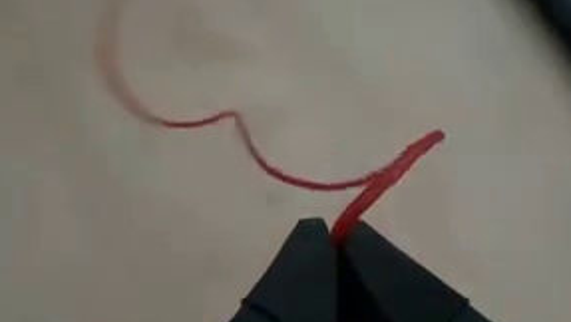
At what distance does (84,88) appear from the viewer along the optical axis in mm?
265

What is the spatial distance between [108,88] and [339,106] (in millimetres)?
108

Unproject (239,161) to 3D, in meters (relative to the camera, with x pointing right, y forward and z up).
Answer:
(-0.020, 0.280, 0.000)

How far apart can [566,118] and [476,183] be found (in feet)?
0.27

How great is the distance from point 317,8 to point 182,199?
0.409 ft

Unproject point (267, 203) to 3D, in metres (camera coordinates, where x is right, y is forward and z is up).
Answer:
(-0.008, 0.278, -0.018)

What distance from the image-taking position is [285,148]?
0.953ft

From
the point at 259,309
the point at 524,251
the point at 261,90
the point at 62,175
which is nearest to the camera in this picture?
the point at 259,309

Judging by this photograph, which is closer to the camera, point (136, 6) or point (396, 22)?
point (136, 6)

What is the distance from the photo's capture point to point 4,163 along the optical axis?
244mm

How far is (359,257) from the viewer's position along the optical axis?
0.09m

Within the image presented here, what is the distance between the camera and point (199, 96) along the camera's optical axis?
0.28 m

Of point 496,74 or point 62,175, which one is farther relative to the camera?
point 496,74

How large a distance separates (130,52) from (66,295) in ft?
0.35

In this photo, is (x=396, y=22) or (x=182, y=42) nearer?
(x=182, y=42)

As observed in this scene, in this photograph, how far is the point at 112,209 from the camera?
25.3 cm

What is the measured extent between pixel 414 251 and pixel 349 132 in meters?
0.06

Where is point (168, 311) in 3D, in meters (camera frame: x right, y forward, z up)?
(-0.045, 0.248, -0.057)

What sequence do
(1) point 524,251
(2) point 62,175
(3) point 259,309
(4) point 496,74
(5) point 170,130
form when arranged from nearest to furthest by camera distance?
(3) point 259,309, (2) point 62,175, (5) point 170,130, (1) point 524,251, (4) point 496,74

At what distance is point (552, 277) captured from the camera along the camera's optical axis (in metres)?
0.32

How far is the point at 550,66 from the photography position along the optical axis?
14.70 inches

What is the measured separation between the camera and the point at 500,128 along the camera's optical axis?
0.34m

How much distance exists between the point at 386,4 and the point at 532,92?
96 mm
